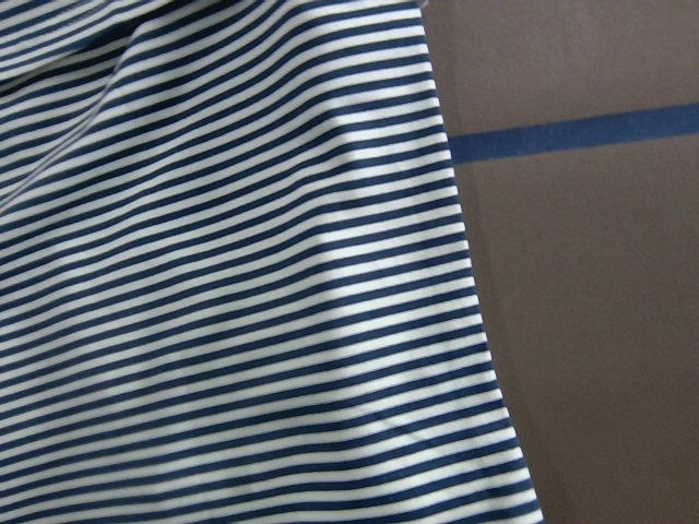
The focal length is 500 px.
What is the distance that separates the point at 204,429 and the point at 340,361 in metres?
0.062

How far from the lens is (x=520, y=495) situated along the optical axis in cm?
16.1

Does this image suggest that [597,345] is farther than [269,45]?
No

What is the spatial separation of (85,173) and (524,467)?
0.196 metres

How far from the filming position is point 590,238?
166 millimetres

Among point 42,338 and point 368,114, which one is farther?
point 42,338

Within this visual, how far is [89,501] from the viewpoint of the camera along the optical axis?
19.9cm

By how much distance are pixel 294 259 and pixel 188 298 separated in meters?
0.047

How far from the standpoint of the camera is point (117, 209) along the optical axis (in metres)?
0.206

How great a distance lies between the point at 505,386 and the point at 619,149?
8.8cm

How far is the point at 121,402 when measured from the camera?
0.198 meters

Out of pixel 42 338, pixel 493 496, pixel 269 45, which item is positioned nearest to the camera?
pixel 493 496

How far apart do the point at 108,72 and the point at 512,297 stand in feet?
0.597

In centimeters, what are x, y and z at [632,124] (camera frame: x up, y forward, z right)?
(4.5, 16.5, 9.3)

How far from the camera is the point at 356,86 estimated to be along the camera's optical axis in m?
0.172

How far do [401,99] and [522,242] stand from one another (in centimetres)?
6.4

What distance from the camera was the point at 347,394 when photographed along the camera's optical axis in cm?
16.9

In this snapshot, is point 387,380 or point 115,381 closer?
point 387,380

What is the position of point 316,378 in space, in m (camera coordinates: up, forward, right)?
(-0.041, 0.174, -0.012)

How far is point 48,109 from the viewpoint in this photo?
0.704 ft

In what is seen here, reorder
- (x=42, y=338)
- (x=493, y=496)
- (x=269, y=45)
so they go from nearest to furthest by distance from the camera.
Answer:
(x=493, y=496), (x=269, y=45), (x=42, y=338)

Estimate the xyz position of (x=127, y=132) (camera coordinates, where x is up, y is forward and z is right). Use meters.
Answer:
(0.051, 0.199, -0.088)

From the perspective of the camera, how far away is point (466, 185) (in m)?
0.177
